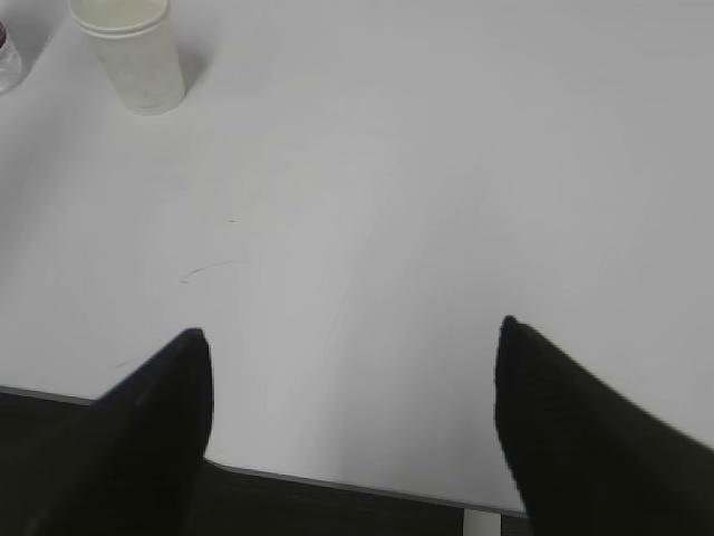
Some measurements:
Input: 30 in — is pixel (x=324, y=304) closer than that to the camera?
Output: Yep
Input: 22 in — is the cup at (x=133, y=50) closer than that to the camera?
Output: Yep
Input: 10 in — is pixel (x=470, y=152) closer than that to the camera?
Output: Nope
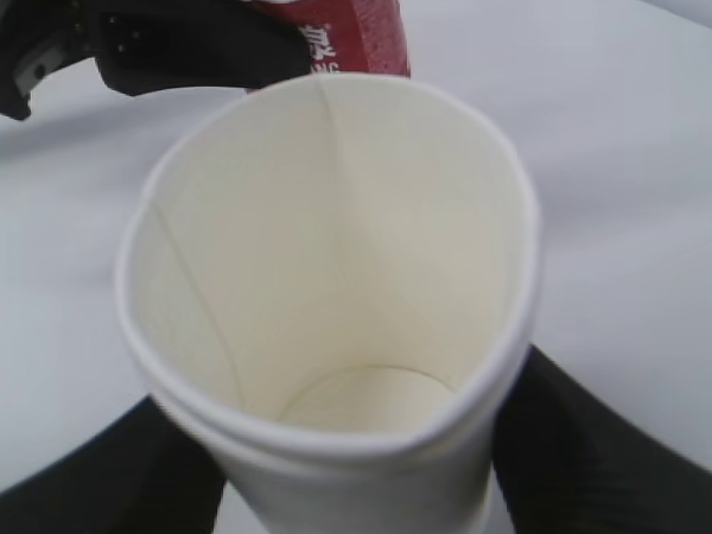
Input: 9 in — is pixel (x=661, y=153) closer than that to the camera?
Output: Nope
Input: 10 in — is pixel (x=235, y=35) closer than that to the camera?
Output: Yep
Input: 6.1 in — is pixel (x=627, y=199) closer than that to the camera?
Output: Nope
